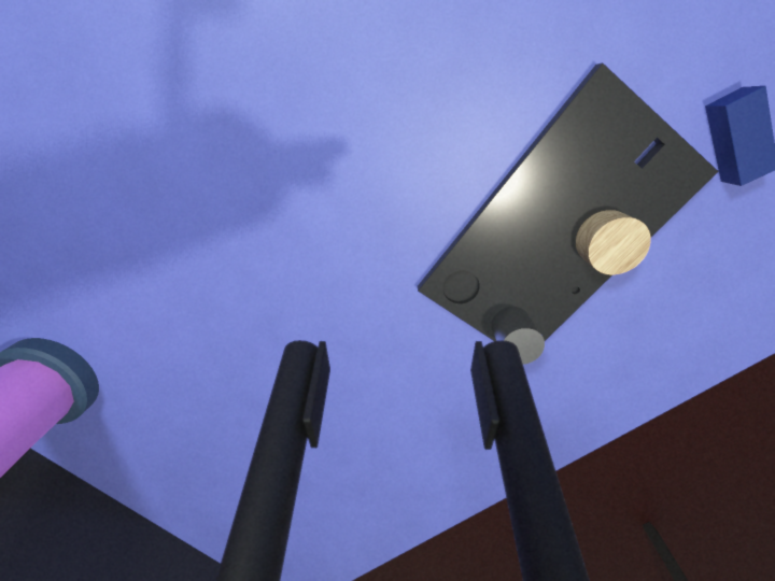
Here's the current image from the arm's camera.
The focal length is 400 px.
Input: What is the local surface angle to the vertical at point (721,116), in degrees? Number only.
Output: 0
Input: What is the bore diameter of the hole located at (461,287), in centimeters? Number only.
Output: 3.1
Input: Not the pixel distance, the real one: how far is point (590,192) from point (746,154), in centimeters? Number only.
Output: 10.2
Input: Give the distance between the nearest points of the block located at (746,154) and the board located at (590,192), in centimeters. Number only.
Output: 0.6
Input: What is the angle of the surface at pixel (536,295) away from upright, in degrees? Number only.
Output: 90
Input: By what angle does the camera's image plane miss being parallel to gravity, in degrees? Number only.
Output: 65
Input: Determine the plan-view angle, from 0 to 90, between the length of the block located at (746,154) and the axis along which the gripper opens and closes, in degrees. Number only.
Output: 62
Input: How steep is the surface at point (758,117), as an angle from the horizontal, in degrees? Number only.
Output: 0
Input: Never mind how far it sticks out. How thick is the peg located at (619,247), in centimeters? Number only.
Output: 4.4
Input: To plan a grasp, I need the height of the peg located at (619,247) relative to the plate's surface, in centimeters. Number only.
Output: 2.3
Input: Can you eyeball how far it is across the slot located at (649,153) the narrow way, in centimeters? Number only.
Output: 0.9
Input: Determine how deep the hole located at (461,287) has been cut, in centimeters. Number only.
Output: 0.5
